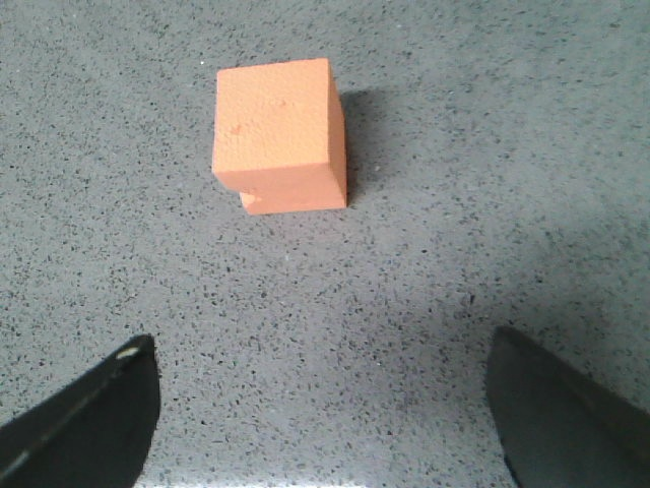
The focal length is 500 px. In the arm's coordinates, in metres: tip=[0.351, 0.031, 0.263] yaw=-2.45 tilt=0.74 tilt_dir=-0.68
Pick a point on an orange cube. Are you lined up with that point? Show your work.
Orange cube: pixel (278, 155)
Spot straight below the gripper: (389, 398)
Offset right in the image: about -0.041 m
Offset up in the image: about 0.110 m
Image right, in the arm's axes = (cos(yaw), sin(yaw)) = (cos(-2.45), sin(-2.45)) = (-0.770, -0.638)
Image up, in the arm's axes = (-sin(yaw), cos(yaw)) = (0.638, -0.770)
Move = offset right * image right + offset up * image up = -0.041 * (-0.770, -0.638) + 0.110 * (0.638, -0.770) = (0.102, -0.059) m
Goal = tip + move = (0.351, 0.031) + (0.102, -0.059) = (0.453, -0.028) m
Length of the move = sqrt(0.102^2 + (-0.059)^2) = 0.118 m
Lined up (within 0.02 m)? 0.118 >= 0.02, so no
